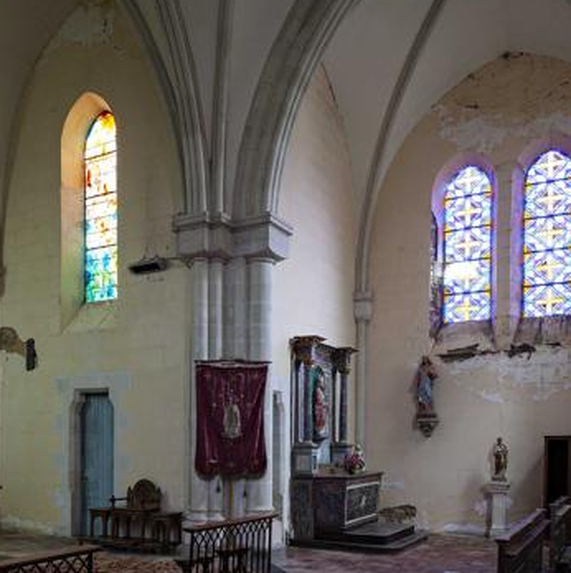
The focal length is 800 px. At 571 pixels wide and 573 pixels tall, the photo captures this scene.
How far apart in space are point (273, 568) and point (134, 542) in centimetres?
249

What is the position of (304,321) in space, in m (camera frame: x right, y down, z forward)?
(0.31, 0.58, 13.38)

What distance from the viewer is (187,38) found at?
35.6ft

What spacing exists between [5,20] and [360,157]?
22.7ft

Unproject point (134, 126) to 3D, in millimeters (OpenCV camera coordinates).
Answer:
(-2401, -2539, 12557)

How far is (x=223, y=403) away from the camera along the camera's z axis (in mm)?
10835

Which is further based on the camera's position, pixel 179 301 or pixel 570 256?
pixel 570 256

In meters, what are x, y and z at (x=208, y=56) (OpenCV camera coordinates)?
(-1.07, -3.18, 11.06)

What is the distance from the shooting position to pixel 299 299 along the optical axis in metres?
13.2

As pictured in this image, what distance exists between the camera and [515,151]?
47.9 feet

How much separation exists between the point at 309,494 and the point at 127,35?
25.7 ft

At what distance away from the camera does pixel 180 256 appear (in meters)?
11.5

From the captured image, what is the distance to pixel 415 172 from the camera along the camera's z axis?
51.3 ft

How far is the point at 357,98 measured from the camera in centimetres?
1521

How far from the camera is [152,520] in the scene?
36.9ft

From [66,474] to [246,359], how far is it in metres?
3.91

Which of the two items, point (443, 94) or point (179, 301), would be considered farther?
point (443, 94)

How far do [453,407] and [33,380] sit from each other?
7404 millimetres

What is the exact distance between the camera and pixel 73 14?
534 inches

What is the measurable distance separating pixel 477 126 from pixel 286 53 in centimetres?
517
